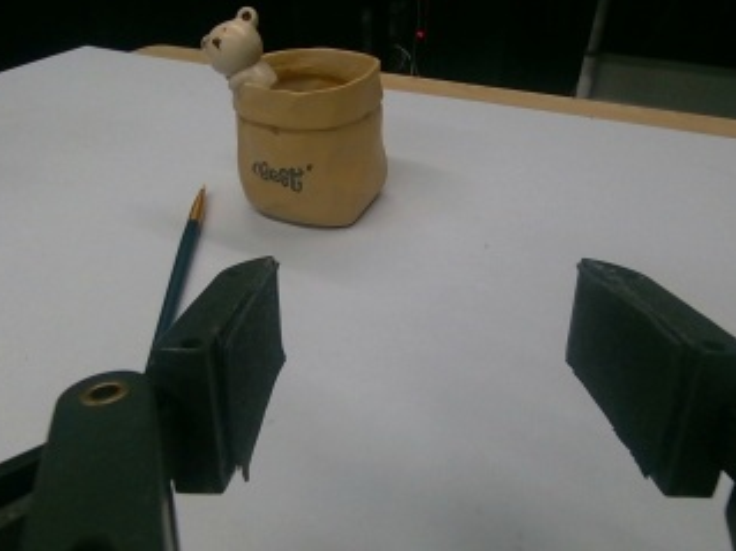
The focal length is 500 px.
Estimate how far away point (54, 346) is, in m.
0.220
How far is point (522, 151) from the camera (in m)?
0.346
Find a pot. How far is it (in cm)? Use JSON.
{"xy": [312, 139], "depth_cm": 24.5}
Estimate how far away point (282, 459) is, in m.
0.173
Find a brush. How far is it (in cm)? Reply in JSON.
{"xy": [178, 268], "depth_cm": 25.2}
